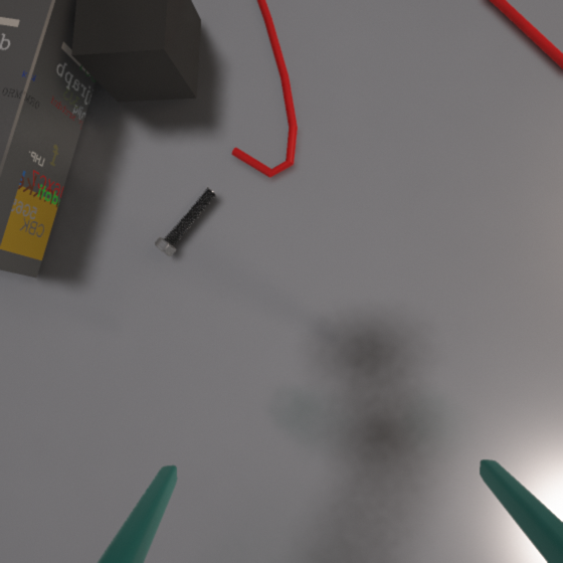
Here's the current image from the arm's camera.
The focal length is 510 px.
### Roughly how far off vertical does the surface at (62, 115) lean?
about 0°

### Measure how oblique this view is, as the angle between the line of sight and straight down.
about 12°

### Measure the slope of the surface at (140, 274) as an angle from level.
about 0°

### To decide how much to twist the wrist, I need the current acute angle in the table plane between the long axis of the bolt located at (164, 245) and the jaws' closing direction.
about 48°

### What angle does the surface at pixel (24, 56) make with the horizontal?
about 0°

